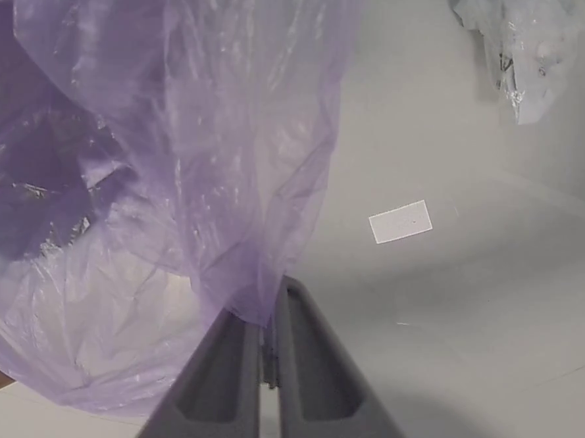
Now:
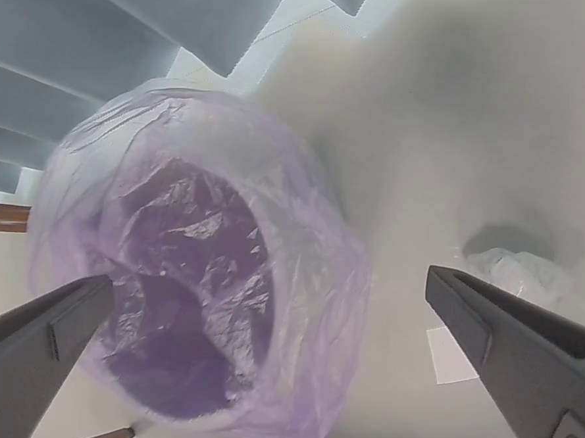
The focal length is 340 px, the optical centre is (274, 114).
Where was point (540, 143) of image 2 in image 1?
out of view
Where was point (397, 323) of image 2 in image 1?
[381, 107]
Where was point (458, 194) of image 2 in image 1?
out of view
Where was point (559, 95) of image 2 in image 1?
out of view
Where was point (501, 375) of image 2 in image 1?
on the gripper
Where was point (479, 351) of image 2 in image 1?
on the gripper
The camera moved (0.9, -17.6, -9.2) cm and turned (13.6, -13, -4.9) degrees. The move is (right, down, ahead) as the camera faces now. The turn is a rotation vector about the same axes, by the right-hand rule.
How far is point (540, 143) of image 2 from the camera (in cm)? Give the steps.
In image 1: out of view, so can't triangulate
Depth by eye: about 32.8 cm
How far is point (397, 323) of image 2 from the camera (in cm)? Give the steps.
In image 1: (381, 107)
Lens distortion: too large to triangulate
Depth by eye: about 35.1 cm
